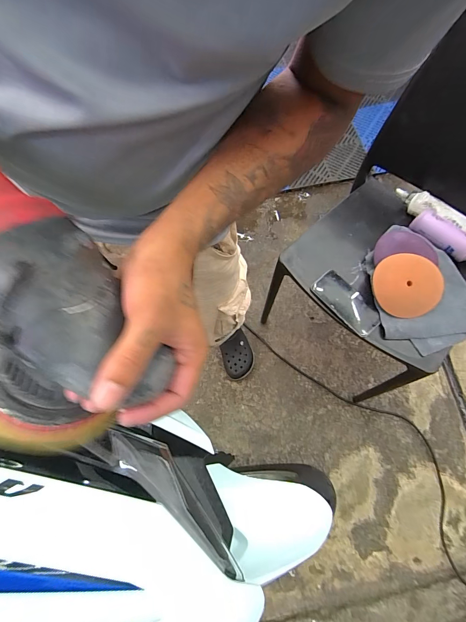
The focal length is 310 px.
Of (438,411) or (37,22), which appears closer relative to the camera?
(37,22)

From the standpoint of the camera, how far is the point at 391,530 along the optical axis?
0.919 meters

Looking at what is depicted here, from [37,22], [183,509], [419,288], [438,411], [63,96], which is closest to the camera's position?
[37,22]

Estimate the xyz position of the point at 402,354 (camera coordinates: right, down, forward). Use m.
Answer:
(0.368, 0.094, 0.669)

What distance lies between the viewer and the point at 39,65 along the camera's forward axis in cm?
18.2

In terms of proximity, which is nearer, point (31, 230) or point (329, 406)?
point (31, 230)

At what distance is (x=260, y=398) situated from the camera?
3.557 feet

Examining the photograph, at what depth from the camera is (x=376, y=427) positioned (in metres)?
1.023

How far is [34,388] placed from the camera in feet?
0.717

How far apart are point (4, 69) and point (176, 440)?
37.6 centimetres

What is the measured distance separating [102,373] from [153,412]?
1.91 inches

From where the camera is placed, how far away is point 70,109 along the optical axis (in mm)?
199

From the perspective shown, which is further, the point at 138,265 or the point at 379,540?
the point at 379,540

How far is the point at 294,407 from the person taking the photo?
3.512 ft

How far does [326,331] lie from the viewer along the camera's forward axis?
3.789 feet

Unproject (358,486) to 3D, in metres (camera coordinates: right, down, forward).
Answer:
(0.389, 0.544, 0.955)

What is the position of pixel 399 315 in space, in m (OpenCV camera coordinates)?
(0.353, 0.009, 0.655)

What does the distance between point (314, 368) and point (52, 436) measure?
3.185 ft

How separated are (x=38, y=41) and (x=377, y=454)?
46.13 inches

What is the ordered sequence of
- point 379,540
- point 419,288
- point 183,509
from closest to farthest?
point 183,509
point 419,288
point 379,540

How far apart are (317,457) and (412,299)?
614mm

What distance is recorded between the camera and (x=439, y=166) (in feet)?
2.557

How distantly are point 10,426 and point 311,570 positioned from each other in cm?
102.3
